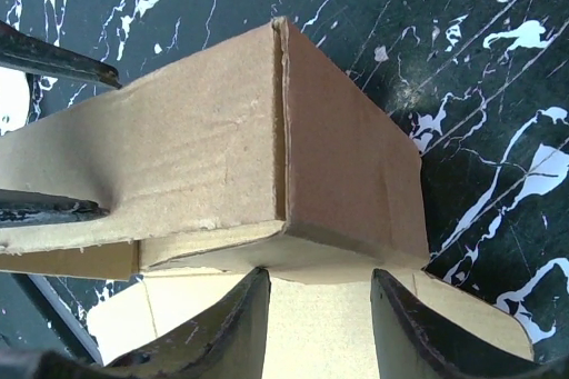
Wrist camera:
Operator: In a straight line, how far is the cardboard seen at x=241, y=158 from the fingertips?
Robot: ~59 millimetres
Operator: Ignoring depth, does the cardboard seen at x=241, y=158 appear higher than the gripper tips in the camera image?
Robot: yes
